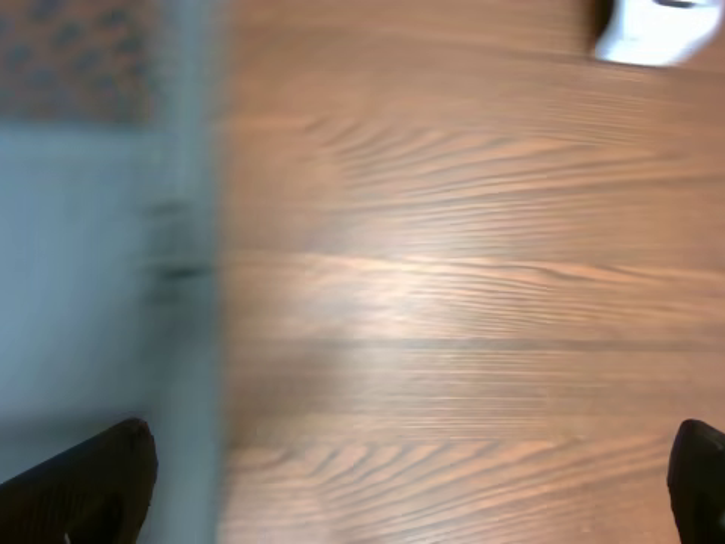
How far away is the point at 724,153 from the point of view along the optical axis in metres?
0.486

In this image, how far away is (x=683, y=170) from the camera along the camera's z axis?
477 millimetres

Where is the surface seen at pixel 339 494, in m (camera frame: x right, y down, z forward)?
(-0.019, 0.185, 0.408)

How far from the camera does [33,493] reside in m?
0.073

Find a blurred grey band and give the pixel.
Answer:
[195,225]

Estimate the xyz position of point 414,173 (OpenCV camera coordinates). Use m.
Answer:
(0.048, -0.090, 0.443)

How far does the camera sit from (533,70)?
468 millimetres

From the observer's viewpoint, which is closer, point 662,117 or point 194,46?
point 194,46

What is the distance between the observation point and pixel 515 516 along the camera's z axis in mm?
422

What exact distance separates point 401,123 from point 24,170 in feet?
0.982

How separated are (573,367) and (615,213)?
0.518 feet

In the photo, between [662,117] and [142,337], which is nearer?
[142,337]

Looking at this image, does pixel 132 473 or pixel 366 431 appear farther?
pixel 366 431

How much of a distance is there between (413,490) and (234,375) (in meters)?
0.179

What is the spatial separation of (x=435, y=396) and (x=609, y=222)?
24.0 centimetres

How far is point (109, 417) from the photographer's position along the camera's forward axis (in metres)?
0.378

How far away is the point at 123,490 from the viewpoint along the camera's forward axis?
0.091 metres

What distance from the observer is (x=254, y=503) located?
40.0cm
